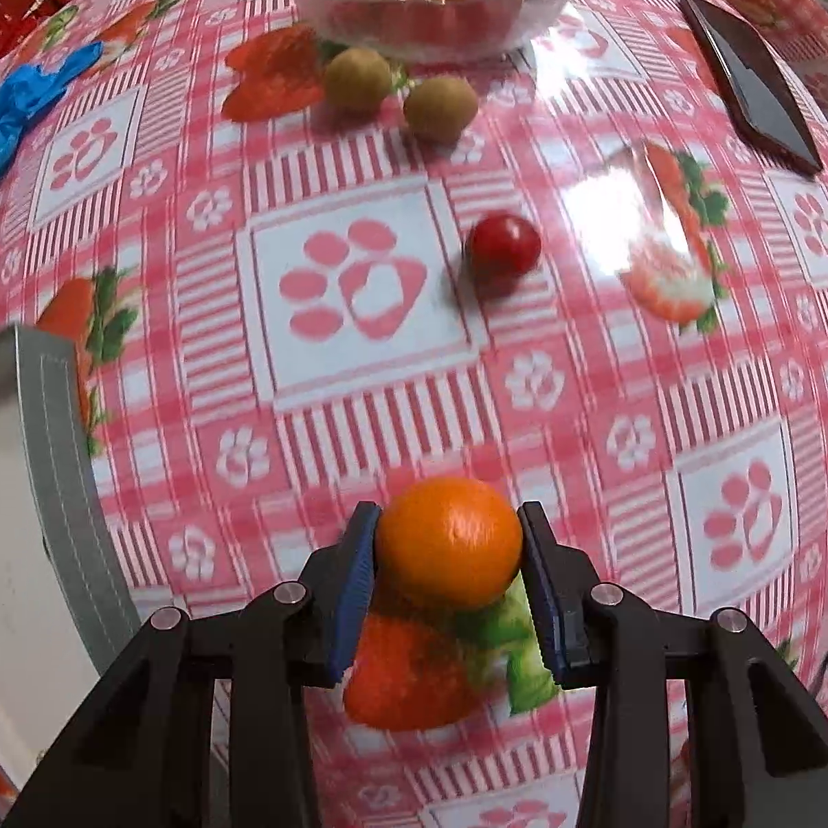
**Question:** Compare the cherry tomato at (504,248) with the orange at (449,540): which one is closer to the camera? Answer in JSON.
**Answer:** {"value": "orange"}

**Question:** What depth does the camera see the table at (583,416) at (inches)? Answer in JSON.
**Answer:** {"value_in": 5}

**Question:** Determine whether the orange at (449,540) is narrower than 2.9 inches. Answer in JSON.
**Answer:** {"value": true}

